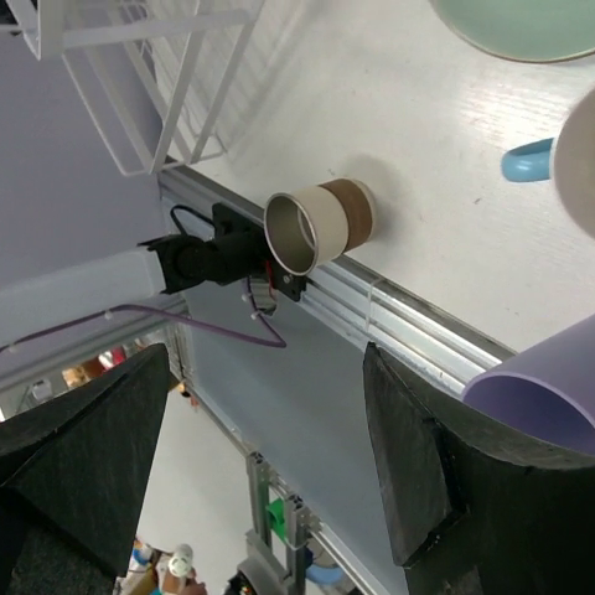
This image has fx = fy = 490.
does the gripper need to shift right to line up with the light blue mug at column 526, row 164
True or false?
True.
how far is the cup at column 314, row 223 away from the gripper tips
No need to be exact.
That's about 278mm.
How far off is the light blue mug at column 526, row 164 from whoever took this picture? No need to be exact.
237mm from the camera.
